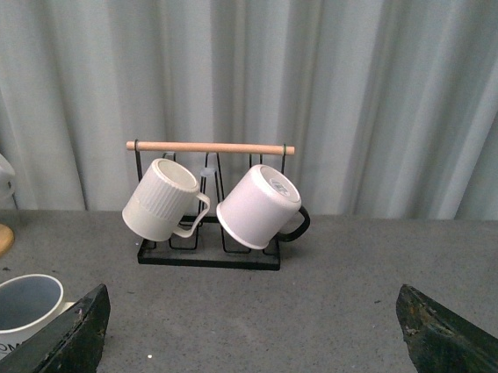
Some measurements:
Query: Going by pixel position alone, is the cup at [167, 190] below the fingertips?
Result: No.
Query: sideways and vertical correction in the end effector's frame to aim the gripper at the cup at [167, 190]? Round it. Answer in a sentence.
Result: The in-plane displacement from the gripper axis to the cup at [167, 190] amounts to 0.08 metres to the left and 0.14 metres down.
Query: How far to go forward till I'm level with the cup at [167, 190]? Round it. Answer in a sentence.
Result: Projected onto the approach axis, the distance from the fingertips to the cup at [167, 190] comes to 0.34 metres.
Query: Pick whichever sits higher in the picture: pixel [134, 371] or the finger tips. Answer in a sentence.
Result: In the picture, the finger tips appear higher than pixel [134, 371].
